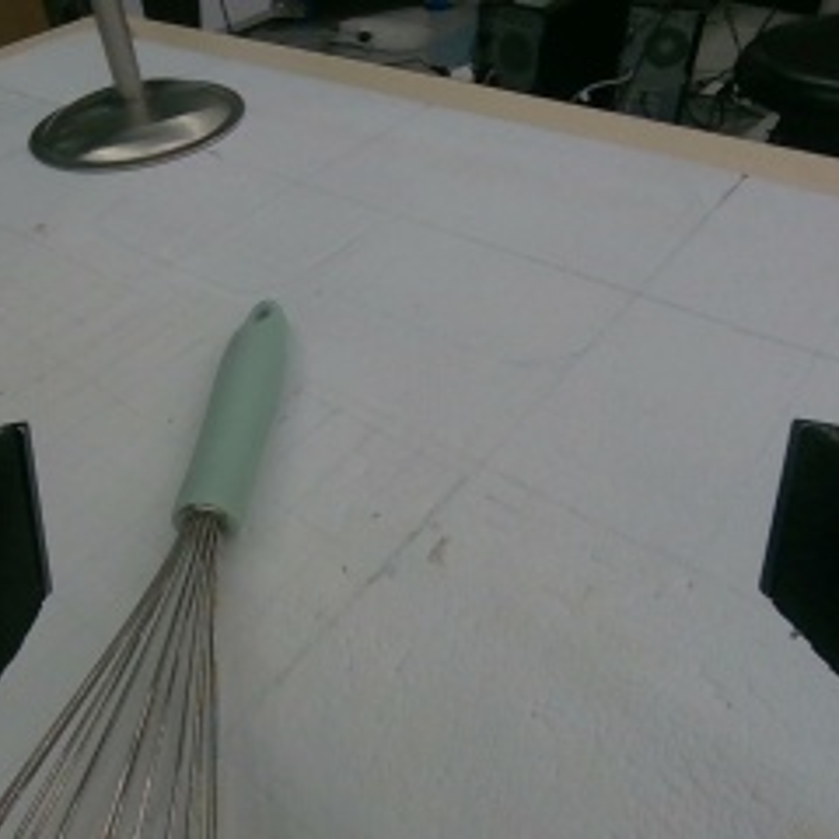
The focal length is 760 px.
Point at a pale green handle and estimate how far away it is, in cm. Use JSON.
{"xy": [253, 368], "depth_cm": 28.3}
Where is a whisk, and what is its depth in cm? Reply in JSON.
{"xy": [124, 760], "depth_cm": 19.8}
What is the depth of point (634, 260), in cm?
33.7
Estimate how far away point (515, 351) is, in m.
0.301
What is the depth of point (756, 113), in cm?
173.6
